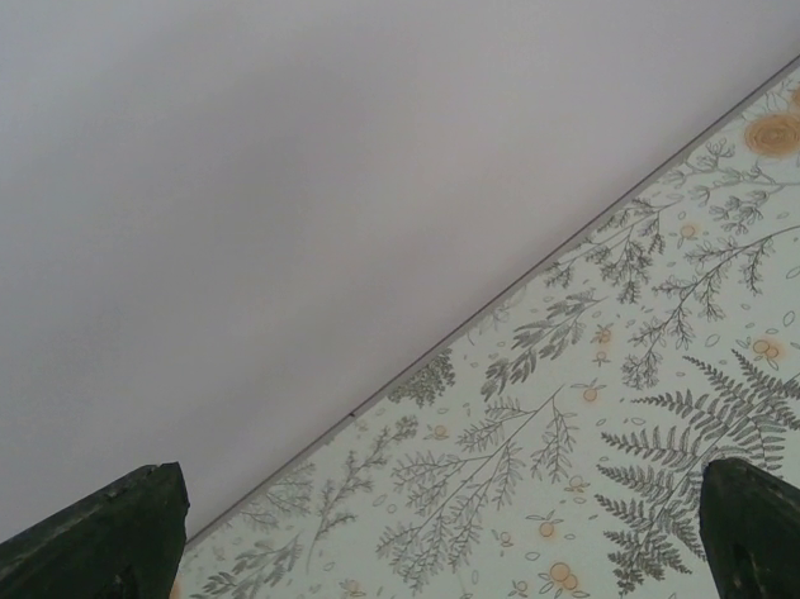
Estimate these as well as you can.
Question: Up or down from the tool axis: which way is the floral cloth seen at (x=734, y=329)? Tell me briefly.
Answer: The gripper should go down.

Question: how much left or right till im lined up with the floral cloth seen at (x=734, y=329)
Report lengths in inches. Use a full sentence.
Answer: With respect to the gripper tips, the lateral displacement of the floral cloth seen at (x=734, y=329) is 7.3 inches to the right.

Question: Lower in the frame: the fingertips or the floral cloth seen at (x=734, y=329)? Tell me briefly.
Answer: The fingertips are lower in the frame.

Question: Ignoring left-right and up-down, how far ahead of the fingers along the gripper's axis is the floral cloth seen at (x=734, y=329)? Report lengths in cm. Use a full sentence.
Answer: The axial distance from the jaws to the floral cloth seen at (x=734, y=329) is 23.0 centimetres.

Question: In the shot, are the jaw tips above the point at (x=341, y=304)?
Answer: No.

